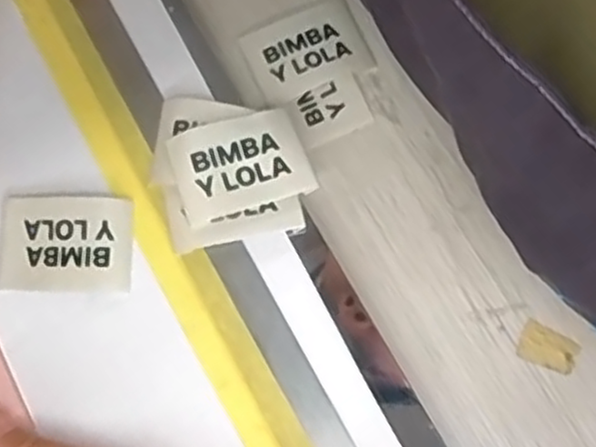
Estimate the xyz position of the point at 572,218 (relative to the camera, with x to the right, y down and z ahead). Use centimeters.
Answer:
(8.4, -0.2, 22.0)

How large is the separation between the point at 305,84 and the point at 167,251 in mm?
104

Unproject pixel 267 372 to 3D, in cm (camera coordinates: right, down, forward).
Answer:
(-1.3, 6.2, 29.8)

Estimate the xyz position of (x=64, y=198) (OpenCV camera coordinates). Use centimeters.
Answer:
(-10.2, -1.1, 31.5)

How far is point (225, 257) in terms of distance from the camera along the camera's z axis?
0.307 metres

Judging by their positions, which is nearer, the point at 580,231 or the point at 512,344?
the point at 580,231

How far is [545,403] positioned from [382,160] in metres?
0.131

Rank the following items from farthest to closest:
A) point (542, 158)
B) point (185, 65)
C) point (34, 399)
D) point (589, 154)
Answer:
1. point (185, 65)
2. point (34, 399)
3. point (542, 158)
4. point (589, 154)

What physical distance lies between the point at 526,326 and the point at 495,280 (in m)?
0.024

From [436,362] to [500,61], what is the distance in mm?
155

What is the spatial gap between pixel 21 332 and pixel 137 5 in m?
0.159

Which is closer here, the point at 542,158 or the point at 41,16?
the point at 542,158

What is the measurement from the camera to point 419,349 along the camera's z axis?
12.57 inches

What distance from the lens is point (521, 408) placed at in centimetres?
31.3

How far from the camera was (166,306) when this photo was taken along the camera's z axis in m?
0.305

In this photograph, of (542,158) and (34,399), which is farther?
(34,399)

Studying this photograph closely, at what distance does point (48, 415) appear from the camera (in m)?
0.298

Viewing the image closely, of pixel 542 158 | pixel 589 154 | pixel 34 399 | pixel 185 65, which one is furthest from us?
pixel 185 65

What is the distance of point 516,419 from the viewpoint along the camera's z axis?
31.3 centimetres

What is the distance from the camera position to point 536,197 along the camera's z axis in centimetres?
23.3

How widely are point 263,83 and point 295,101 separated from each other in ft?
0.060

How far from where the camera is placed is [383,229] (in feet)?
1.098

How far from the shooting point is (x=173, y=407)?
11.69 inches
